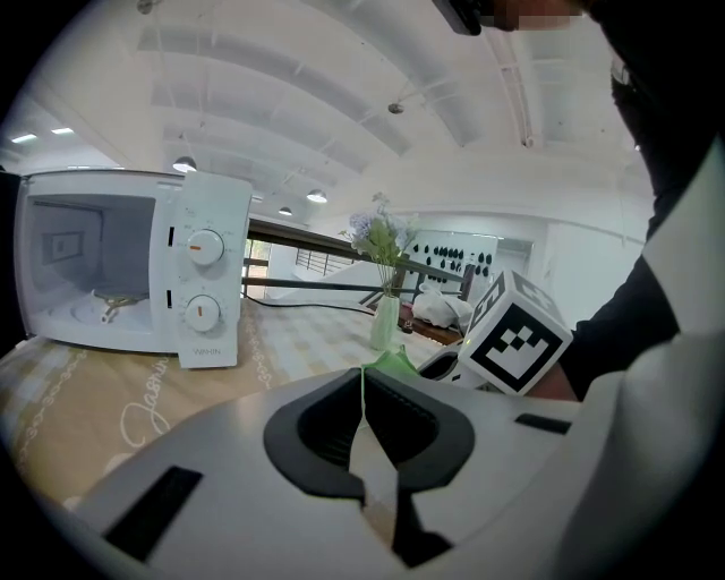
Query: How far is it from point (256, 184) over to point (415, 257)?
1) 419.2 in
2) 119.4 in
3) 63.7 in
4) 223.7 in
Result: 4) 223.7 in
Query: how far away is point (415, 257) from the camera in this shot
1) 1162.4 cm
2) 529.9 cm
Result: 2) 529.9 cm
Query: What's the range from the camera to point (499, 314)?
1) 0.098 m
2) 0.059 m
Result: 1) 0.098 m
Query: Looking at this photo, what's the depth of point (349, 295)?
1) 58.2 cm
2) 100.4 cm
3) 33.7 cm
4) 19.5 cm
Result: 2) 100.4 cm
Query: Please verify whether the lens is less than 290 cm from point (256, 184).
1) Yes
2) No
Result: 2) No
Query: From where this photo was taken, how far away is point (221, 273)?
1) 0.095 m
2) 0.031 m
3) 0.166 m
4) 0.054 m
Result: 3) 0.166 m
